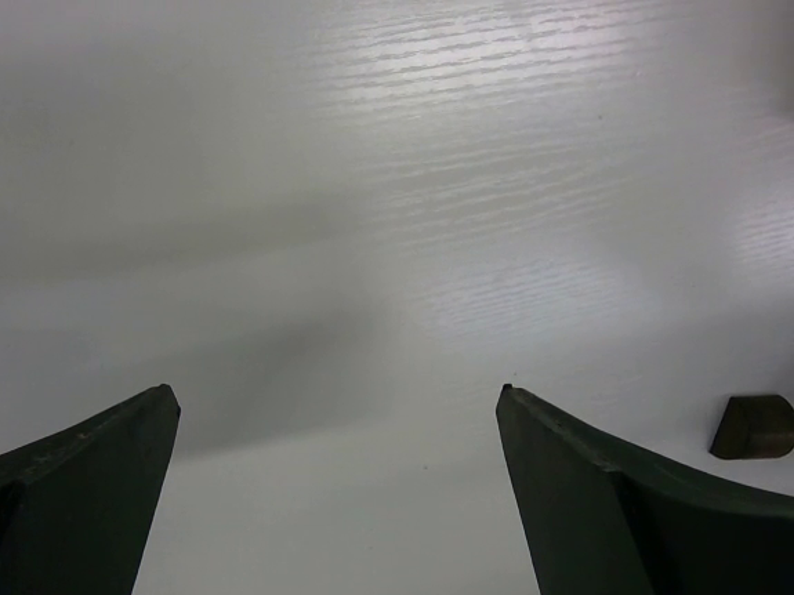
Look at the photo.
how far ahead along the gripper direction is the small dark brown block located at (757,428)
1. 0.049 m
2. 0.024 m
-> 1. 0.049 m
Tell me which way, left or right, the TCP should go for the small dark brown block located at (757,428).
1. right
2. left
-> 1. right
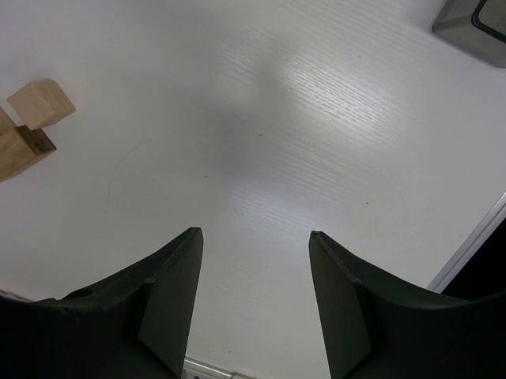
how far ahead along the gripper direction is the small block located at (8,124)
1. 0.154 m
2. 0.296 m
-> 1. 0.154 m
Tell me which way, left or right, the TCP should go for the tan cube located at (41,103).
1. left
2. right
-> 1. left
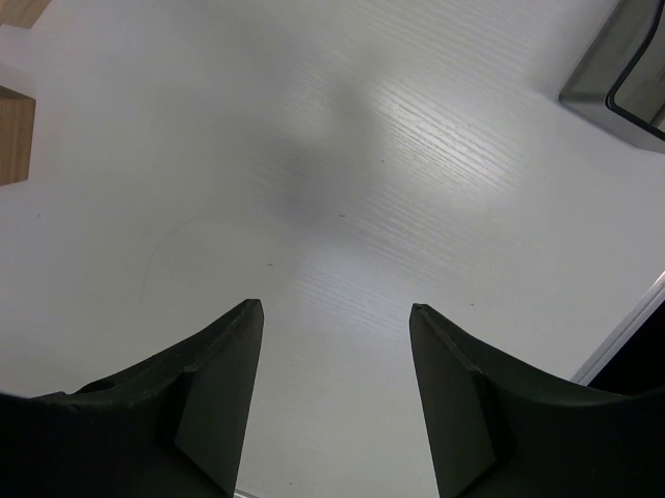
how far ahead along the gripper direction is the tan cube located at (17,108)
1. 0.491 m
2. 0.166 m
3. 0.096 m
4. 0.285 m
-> 2. 0.166 m
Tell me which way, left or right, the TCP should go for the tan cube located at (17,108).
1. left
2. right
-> 1. left
